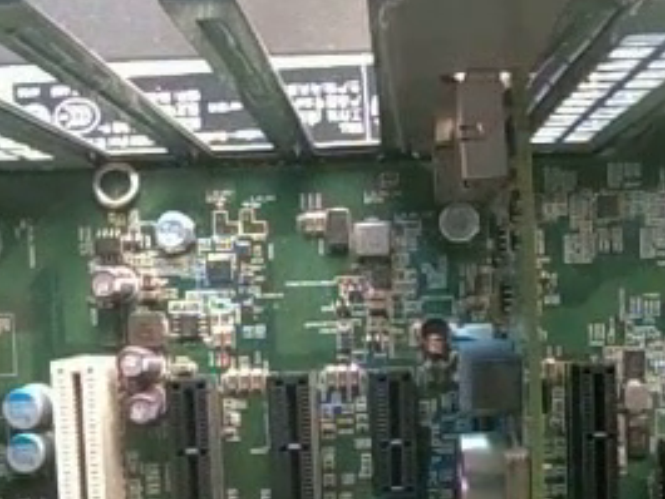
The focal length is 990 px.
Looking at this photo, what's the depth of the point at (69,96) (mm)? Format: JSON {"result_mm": 210}
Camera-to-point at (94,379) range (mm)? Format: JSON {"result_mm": 196}
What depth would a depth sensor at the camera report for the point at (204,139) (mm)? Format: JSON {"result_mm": 195}
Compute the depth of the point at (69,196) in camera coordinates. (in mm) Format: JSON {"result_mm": 211}
